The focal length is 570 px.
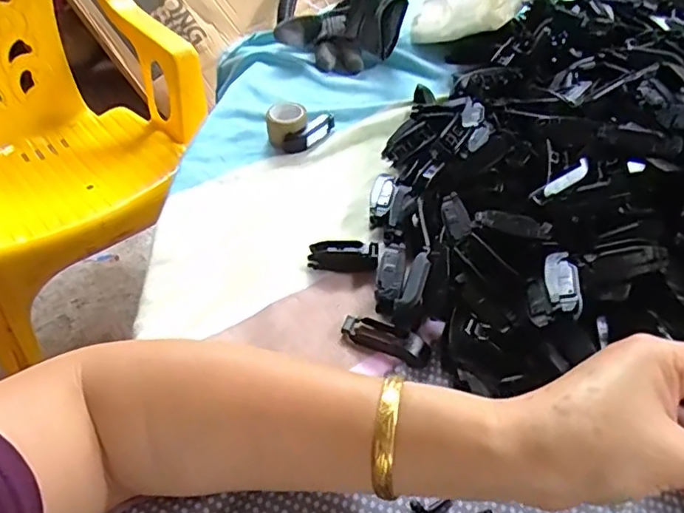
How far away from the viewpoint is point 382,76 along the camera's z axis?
598 mm

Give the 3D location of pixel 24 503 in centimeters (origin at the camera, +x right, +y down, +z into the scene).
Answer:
(-12.6, 9.7, 22.6)

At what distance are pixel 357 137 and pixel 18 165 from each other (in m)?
1.043

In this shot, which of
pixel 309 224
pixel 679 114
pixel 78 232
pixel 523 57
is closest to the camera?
pixel 679 114

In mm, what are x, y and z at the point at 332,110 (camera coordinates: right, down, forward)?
(-8, -134, 525)

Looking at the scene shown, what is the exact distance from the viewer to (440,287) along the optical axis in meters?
0.359

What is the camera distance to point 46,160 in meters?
1.274

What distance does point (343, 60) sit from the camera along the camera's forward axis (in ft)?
1.938

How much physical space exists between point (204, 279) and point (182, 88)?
90.6 centimetres

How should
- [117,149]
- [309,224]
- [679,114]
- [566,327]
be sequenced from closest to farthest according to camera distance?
[566,327] < [679,114] < [309,224] < [117,149]

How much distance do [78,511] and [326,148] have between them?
332mm

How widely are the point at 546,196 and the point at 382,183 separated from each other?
13.2cm

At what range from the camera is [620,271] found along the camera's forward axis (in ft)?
1.072

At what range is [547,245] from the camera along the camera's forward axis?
351mm

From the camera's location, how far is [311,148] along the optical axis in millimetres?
499

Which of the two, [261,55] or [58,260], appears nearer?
[261,55]

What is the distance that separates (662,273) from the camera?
32.1cm

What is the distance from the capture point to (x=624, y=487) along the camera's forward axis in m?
0.213

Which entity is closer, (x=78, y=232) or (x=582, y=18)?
(x=582, y=18)

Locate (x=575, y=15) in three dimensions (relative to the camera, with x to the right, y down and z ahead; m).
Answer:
(0.233, -0.240, 0.571)

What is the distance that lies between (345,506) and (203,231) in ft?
0.742

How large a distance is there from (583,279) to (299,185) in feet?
0.761

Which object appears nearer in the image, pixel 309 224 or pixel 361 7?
pixel 309 224
